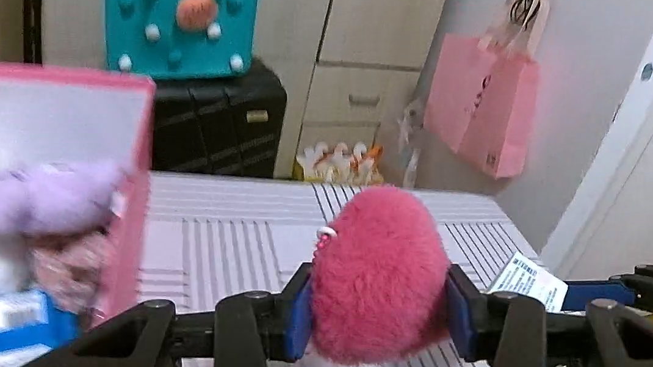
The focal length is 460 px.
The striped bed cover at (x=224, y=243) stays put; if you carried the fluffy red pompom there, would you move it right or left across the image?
left
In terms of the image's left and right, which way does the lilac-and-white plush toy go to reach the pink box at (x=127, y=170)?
right
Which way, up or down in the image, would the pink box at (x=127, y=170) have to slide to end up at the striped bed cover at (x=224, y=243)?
down
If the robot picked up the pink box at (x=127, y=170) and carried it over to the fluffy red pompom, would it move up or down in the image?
down
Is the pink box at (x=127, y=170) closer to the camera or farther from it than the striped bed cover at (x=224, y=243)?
closer
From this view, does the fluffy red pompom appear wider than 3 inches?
nope
